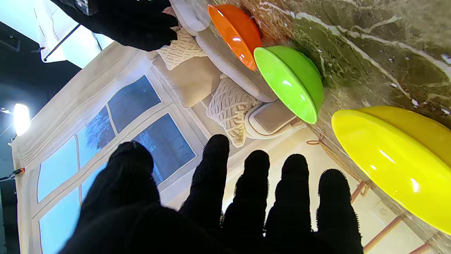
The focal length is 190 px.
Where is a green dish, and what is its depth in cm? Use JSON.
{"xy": [290, 72], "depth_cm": 24.5}
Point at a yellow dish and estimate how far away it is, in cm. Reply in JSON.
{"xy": [414, 165], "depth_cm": 20.2}
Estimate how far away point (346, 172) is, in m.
0.537
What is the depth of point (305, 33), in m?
0.242
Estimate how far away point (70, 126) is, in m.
0.865
